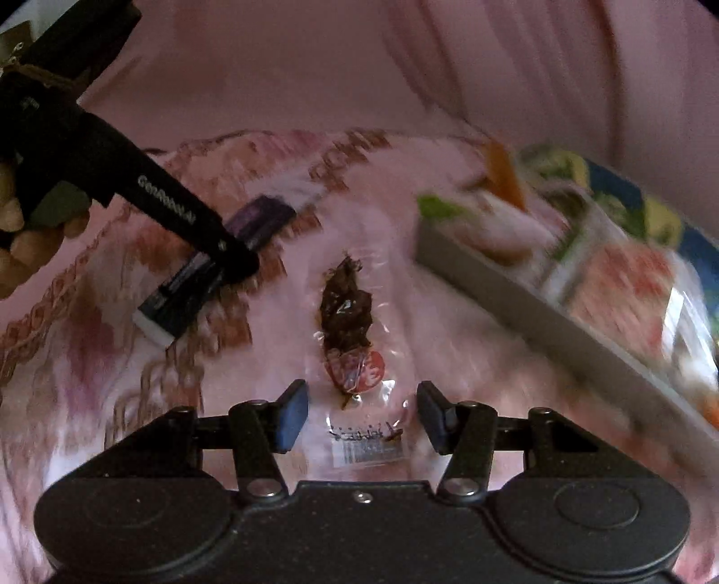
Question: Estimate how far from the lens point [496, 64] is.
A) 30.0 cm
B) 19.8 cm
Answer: A

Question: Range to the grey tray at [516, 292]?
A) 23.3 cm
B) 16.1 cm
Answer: B

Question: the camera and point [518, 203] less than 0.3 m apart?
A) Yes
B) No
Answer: A

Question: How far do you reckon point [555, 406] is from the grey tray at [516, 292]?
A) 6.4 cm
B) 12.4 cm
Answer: A

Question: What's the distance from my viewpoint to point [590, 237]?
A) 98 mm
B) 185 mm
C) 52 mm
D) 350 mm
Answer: B

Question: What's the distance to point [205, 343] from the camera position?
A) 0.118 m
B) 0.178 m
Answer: B

